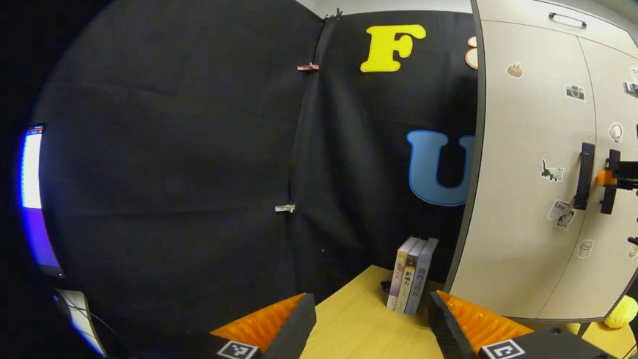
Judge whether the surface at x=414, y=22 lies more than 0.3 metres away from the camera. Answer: Yep.
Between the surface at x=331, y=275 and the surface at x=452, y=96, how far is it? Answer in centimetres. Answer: About 108.9 centimetres.
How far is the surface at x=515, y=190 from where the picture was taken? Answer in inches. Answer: About 13.2 inches.
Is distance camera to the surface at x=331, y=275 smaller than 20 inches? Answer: Nope.
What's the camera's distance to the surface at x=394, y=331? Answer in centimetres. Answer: About 50.4 centimetres.
